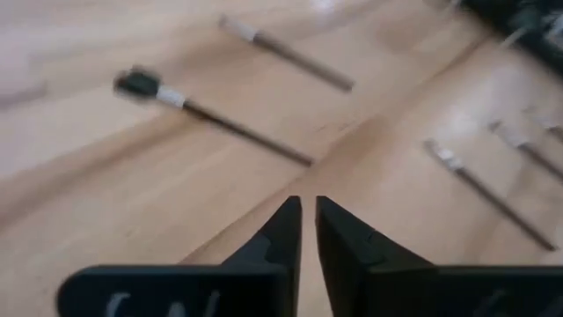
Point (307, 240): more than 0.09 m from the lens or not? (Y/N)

Y

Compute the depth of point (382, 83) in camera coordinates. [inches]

around 11.9 in

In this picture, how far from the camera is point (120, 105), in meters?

around 0.193 m

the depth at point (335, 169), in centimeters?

around 22.4 cm

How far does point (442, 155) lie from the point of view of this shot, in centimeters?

around 27.4 cm

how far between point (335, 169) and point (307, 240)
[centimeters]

around 6.4 cm

